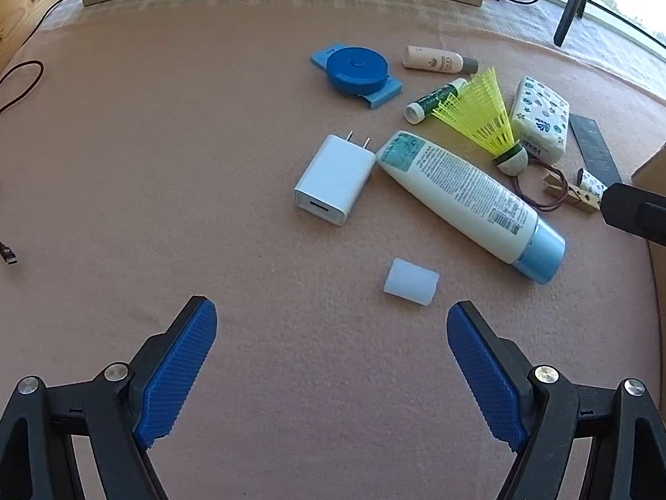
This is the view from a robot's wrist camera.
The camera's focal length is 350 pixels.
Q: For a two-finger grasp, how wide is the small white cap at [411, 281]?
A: 2.1 centimetres.
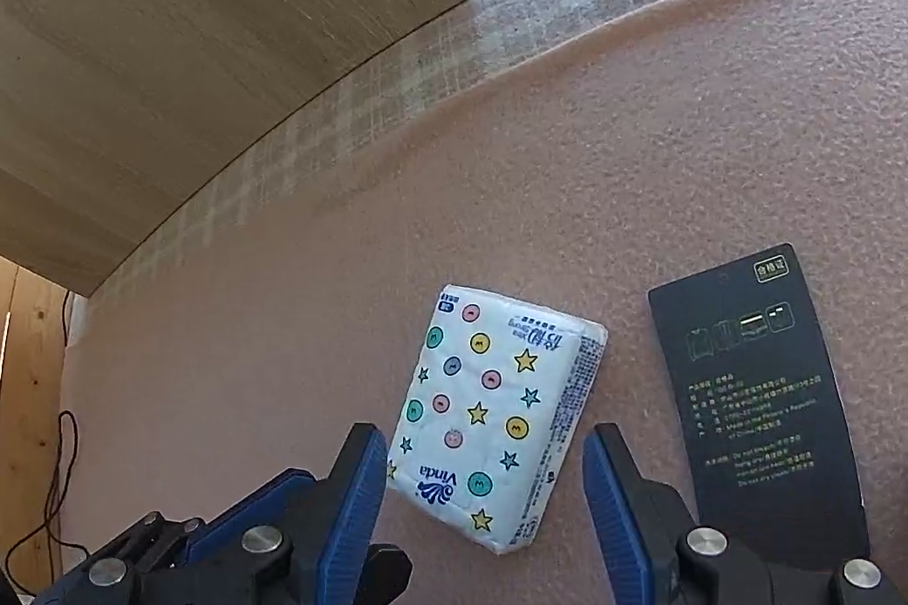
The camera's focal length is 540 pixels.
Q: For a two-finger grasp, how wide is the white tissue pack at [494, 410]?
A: 5.7 centimetres.
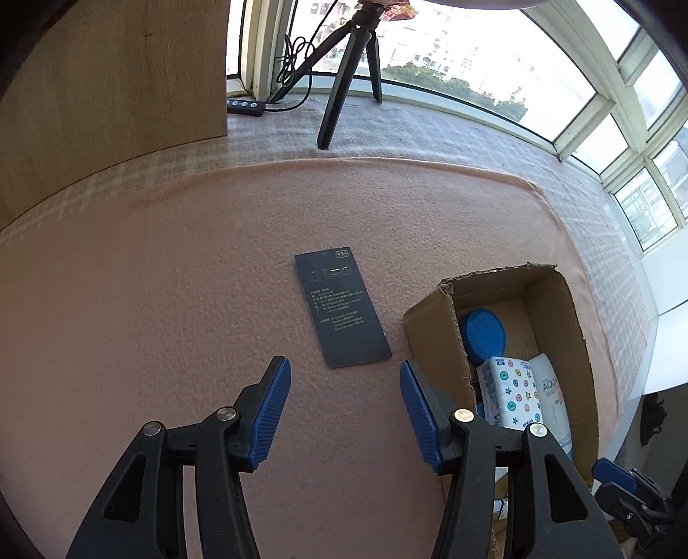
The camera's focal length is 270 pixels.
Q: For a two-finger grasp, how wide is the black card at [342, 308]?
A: 5.0 centimetres.
